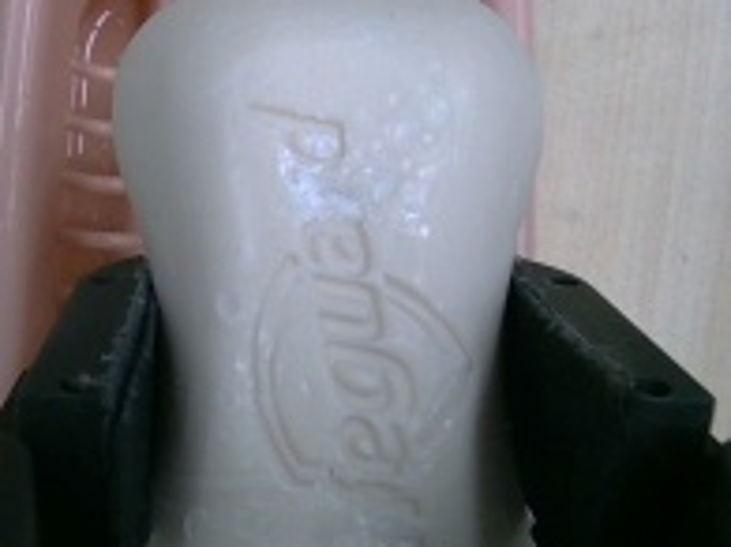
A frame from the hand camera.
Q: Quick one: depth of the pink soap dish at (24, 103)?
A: around 12.5 centimeters
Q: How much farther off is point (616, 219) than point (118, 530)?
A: around 9.7 centimeters
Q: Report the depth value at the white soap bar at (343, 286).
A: around 8.3 centimeters
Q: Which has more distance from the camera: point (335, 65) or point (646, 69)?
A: point (646, 69)
